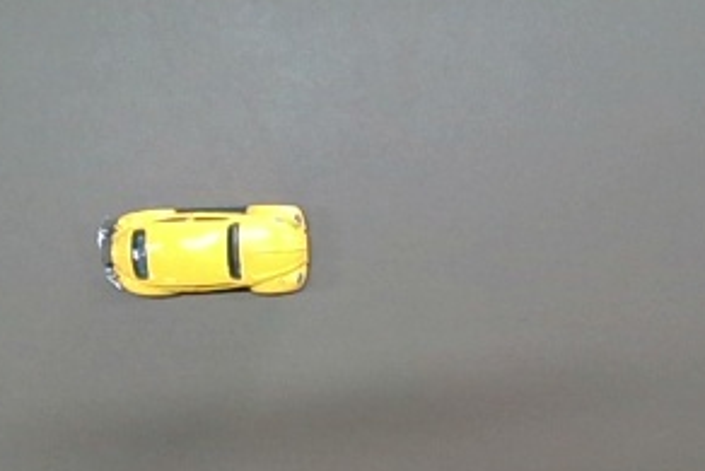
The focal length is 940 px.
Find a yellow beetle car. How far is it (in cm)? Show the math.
Pixel: (158, 249)
Opposite edges: (202, 209), (203, 291)
Size in the image = √((203 − 202)² + (291 − 209)²) = 82 px
True size ≈ 4.3 cm
Distance = focal length × true size / size in the image = 940 × 4.3 / 82 = 49.3 cm
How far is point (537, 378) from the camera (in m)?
0.53
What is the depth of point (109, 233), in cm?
51.9
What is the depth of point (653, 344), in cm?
52.8
